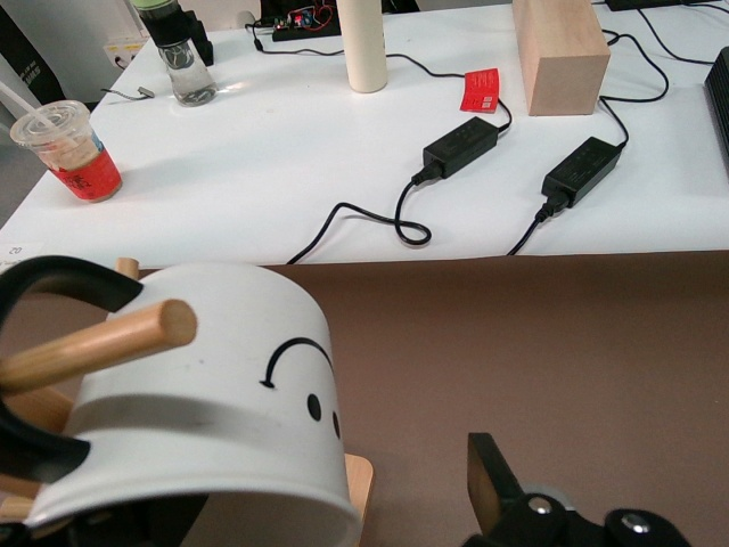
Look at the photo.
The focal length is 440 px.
Question: Which side of centre would the wooden peg appear on in a copy of this photo wrongly mirrored left-to-right twice, left or right?
Answer: left

Question: Which side of the wooden peg do I nudge, left or right, so it ends up closer to the middle of the image?
Answer: left

Question: Suppose a lens blur is added that grows stronger with distance from the camera. Which of the drink cup or the wooden peg would be less blurred?
Answer: the wooden peg

Question: To tow the drink cup toward the nearer side edge of the picture, do you pull it left?
Answer: yes

Question: Applying a synthetic depth-of-field filter focused right near the lens, which would lose less detail, the wooden peg or the drink cup?
Answer: the wooden peg

Question: If the robot turns its camera a little to the left, does the drink cup move toward the middle of the view?
Answer: yes

